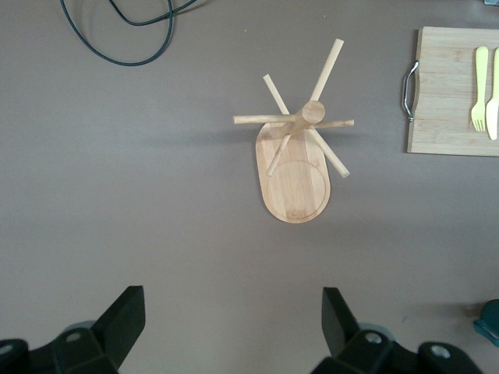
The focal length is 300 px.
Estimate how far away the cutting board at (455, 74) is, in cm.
56.9
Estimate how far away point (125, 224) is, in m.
0.627
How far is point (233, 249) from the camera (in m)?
0.634
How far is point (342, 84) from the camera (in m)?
0.598
